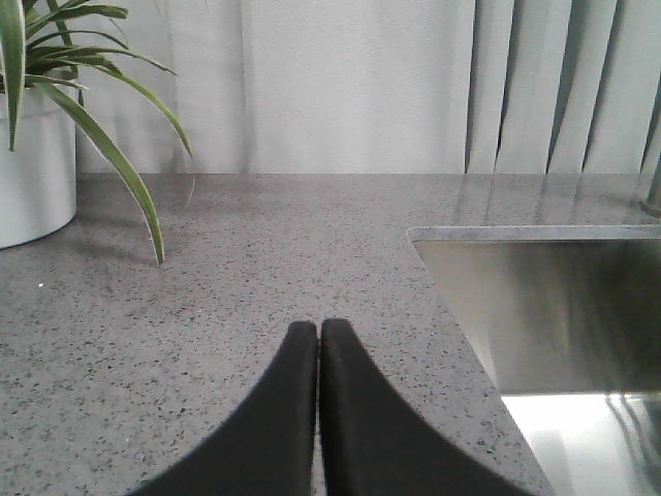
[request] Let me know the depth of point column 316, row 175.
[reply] About 65.6 cm from the camera.
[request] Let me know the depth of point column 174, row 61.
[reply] About 61.0 cm from the camera.
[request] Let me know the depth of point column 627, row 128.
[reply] About 65.4 cm from the camera.
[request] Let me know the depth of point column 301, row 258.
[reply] About 43.9 cm from the camera.
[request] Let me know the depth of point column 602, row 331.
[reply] About 55.8 cm from the camera.
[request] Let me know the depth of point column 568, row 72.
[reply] About 63.5 cm from the camera.
